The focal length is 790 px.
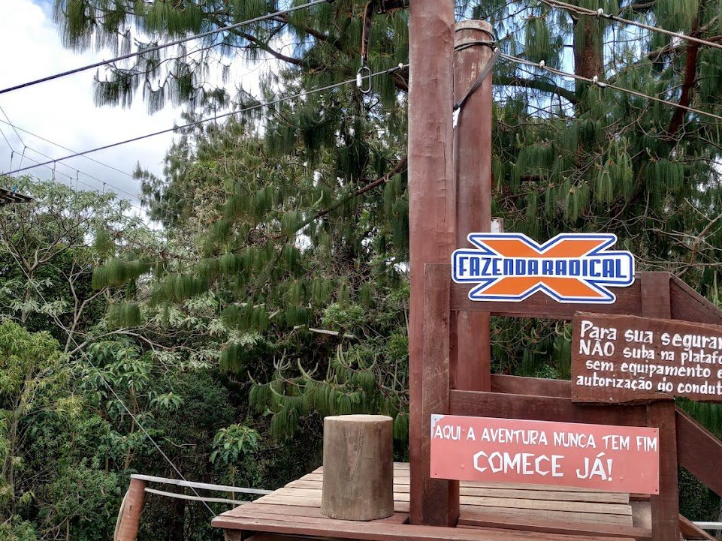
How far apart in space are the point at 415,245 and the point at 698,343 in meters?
0.96

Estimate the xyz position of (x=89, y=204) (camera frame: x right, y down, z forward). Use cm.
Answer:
(-356, -87, 1054)

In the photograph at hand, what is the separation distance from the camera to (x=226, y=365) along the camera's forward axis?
607 cm

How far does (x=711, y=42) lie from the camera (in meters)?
4.04

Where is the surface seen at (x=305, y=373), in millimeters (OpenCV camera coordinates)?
(-409, 760, 5936)

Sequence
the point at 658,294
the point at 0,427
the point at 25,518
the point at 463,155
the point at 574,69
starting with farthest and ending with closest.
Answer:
the point at 25,518
the point at 0,427
the point at 574,69
the point at 463,155
the point at 658,294

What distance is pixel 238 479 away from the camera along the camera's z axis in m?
10.0

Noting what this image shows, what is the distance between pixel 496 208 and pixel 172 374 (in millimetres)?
6028

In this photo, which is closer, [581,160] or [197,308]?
[581,160]

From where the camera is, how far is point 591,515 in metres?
2.62

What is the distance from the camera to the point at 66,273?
10.5 m

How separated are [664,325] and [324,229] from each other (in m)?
3.73

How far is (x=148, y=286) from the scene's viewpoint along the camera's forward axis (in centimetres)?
730

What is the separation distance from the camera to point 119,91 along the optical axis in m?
5.57

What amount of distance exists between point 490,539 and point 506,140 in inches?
139

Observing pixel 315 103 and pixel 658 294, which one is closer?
pixel 658 294

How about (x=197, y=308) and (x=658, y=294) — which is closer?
(x=658, y=294)

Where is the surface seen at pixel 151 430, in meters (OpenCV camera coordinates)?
(-2.49, 1.90, 9.65)

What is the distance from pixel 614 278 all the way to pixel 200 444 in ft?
29.1

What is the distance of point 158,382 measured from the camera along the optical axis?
10059 millimetres

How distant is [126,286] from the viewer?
5796 mm

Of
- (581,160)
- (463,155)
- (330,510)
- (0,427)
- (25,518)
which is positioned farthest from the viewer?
(25,518)

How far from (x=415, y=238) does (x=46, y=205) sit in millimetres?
8903
